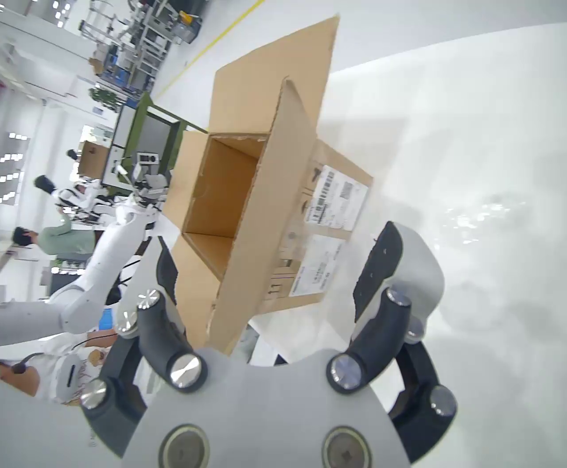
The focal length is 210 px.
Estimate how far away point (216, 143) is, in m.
0.466
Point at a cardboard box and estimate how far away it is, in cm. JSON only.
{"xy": [93, 156], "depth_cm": 171.6}
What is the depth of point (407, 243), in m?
0.083
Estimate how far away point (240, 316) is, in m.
0.211
